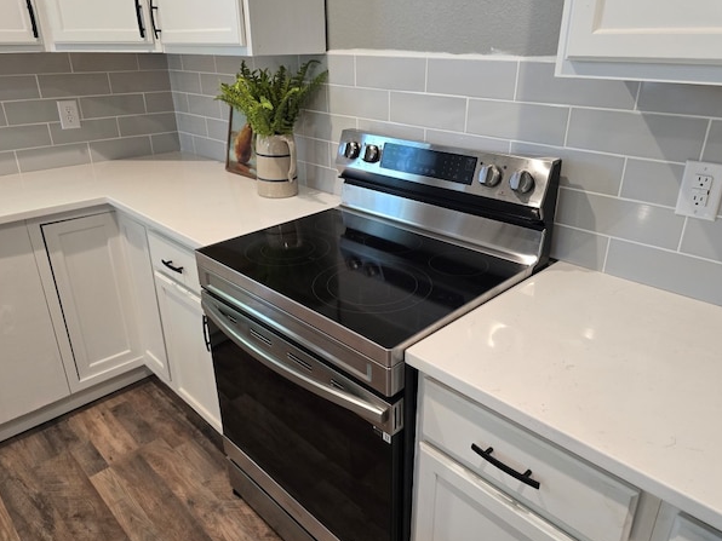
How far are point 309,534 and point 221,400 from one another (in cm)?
45

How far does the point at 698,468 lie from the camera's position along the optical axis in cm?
69

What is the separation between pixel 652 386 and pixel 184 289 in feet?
4.32

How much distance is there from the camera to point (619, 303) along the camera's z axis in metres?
1.12

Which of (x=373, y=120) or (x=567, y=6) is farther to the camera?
(x=373, y=120)

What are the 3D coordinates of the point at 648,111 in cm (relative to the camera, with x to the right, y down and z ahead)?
(59, -33, 108)

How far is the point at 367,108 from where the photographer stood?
1.62m

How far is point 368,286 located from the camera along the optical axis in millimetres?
1167

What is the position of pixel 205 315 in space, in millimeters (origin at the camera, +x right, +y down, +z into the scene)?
(-437, 126, 1481)

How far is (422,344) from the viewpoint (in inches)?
37.8

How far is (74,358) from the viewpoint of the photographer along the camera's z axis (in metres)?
2.03

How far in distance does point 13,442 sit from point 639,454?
216 centimetres

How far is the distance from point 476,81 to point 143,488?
1.65m

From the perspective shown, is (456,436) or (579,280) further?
(579,280)

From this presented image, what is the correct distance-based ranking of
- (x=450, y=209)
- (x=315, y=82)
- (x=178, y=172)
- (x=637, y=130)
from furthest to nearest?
1. (x=178, y=172)
2. (x=315, y=82)
3. (x=450, y=209)
4. (x=637, y=130)

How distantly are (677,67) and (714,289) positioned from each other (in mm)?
540

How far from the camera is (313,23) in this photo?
1600 millimetres

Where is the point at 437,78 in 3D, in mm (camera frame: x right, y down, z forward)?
(206, -516, 1403)

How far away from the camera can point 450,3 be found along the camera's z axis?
133 cm

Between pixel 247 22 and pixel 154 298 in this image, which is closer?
pixel 247 22

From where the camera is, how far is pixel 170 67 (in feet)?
7.99

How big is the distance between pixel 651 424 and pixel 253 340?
2.78 ft

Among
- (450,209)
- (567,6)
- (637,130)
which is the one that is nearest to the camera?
(567,6)
